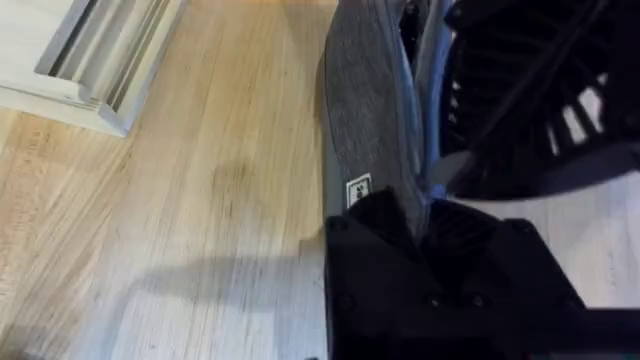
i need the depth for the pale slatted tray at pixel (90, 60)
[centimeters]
Estimated at 26.3 centimeters.
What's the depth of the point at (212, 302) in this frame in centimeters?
It's about 25.0 centimeters away.
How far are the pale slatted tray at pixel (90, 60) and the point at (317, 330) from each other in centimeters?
The distance is about 25.1 centimeters.
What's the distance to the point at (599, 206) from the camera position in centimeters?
That's 28.6 centimeters.
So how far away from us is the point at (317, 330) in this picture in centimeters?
Approximately 24.8 centimeters.
